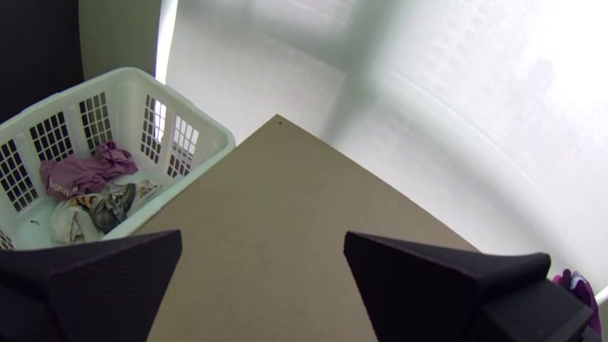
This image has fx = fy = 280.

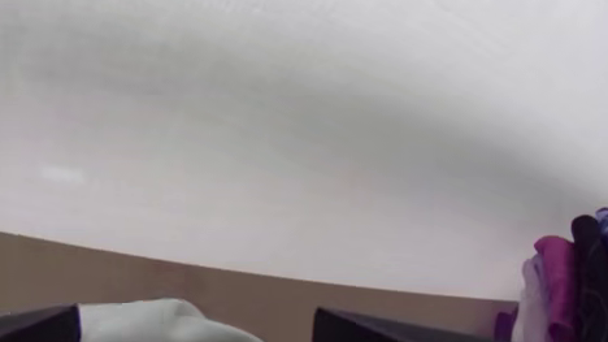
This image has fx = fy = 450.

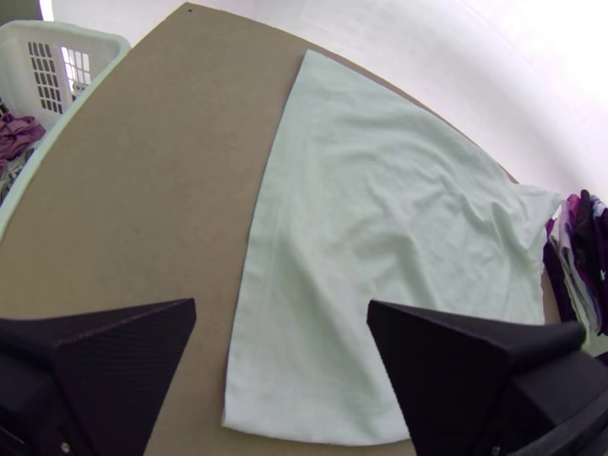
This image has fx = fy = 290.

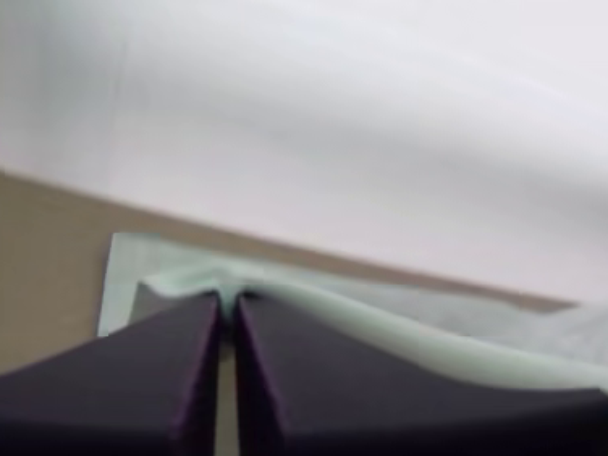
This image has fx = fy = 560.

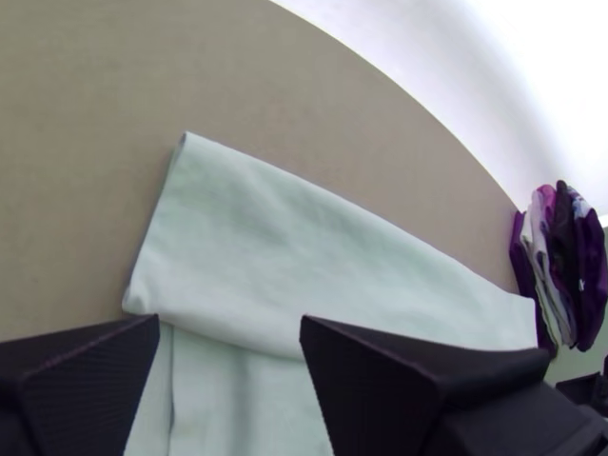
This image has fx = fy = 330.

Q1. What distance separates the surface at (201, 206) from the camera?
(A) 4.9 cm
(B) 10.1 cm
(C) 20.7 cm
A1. C

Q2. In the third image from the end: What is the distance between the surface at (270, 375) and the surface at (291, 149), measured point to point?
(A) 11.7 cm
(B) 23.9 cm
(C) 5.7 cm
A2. B

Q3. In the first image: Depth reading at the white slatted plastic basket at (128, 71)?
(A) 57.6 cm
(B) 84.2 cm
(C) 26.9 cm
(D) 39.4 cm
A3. A

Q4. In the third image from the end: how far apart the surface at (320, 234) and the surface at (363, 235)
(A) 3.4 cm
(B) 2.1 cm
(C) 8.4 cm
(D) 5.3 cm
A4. D

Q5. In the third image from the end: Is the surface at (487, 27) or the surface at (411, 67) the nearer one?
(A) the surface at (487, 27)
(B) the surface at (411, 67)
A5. A

